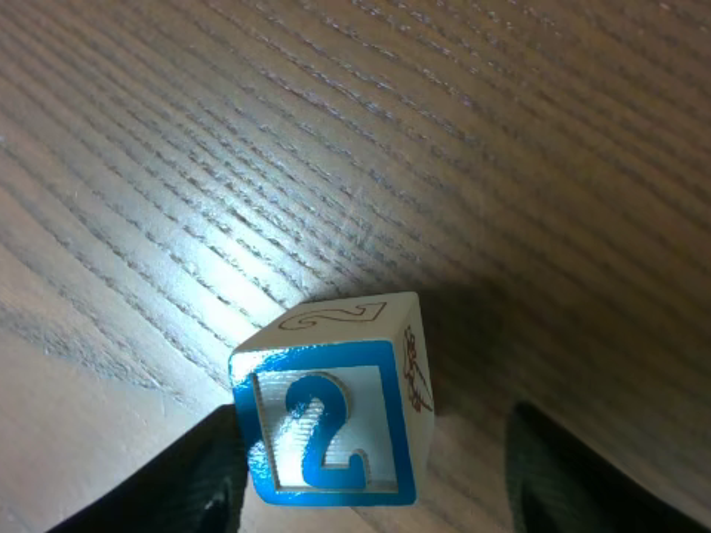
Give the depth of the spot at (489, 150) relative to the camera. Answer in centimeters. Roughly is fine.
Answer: about 9 centimeters
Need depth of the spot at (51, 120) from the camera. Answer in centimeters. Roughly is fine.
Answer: about 12 centimeters
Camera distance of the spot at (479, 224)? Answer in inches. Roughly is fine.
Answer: about 4 inches
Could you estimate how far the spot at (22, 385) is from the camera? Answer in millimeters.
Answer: about 136 millimeters
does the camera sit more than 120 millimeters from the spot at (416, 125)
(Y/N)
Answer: N
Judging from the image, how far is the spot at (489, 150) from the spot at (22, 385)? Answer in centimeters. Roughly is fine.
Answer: about 14 centimeters
